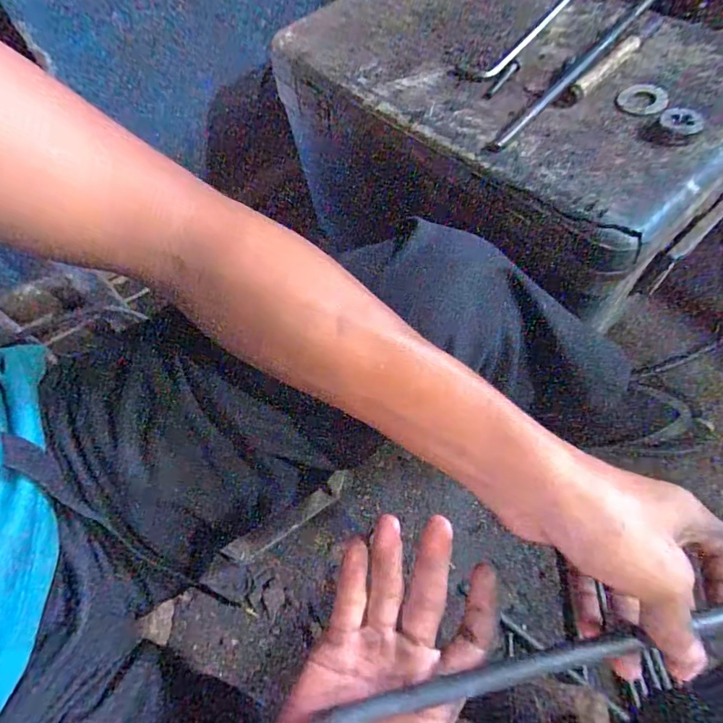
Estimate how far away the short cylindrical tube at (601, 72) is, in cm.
46.1
